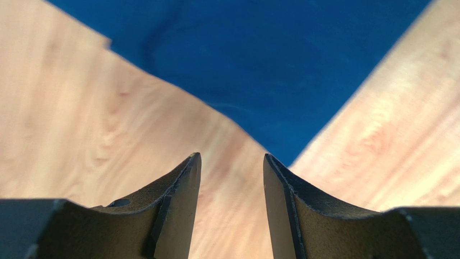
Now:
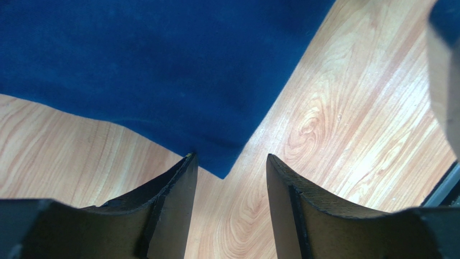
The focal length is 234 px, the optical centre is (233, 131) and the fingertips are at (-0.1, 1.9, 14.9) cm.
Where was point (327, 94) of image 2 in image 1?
[391, 112]
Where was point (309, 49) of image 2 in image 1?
[377, 73]
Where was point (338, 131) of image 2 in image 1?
[398, 148]
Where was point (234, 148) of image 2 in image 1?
[298, 145]
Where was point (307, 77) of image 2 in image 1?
[372, 95]
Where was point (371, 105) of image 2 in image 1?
[434, 128]
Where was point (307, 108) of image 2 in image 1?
[369, 122]
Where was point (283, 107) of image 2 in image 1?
[347, 118]
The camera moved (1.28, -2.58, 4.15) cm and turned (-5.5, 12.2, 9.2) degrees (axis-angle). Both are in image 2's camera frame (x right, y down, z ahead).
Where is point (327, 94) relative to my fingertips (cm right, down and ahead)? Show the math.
Match in image 1: (391, 112)
Lens distortion: small
Corrected for the turn = (391, 112) rotated by (5.5, -12.2, -9.2) degrees = (323, 73)
Parallax in y = 73 − 94 = -21 px
Pixels from centre = 73 − 131 = -58 px
Depth = (focal length × move down − pixels from centre × move ahead) ÷ parallax = (234 × (-2.58) − (-58) × 4.15) ÷ (-21) = (-603.72 − (-240.7)) ÷ (-21) = -363.02 ÷ (-21) = 17.3 cm
Right of the camera = (x − centre x) × depth ÷ focal length = (327 − 233) × 17.3 ÷ 234 = 6.9 cm
Down from the camera = (y − centre y) × depth ÷ focal length = (94 − 131) × 17.3 ÷ 234 = -2.7 cm
From the fingertips = (right, down, depth) − fingertips = (6.9, -2.7, 17.3) − (-0.1, 1.9, 14.9) = (7.0, -4.6, 2.4) cm
Between the fingers? no
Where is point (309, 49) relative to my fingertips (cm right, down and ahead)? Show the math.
Match in image 1: (377, 73)
Lens distortion: small, but the parallax is too slight for a reliable depth
Depth by eye ≈ 15.9 cm
Right of the camera = (x − centre x) × depth ÷ focal length = (309 − 233) × 15.9 ÷ 234 = 5.2 cm
Down from the camera = (y − centre y) × depth ÷ focal length = (49 − 131) × 15.9 ÷ 234 = -5.6 cm
From the fingertips = (right, down, depth) − fingertips = (5.2, -5.6, 15.9) − (-0.1, 1.9, 14.9) = (5.3, -7.5, 1.0) cm
Between the fingers? no
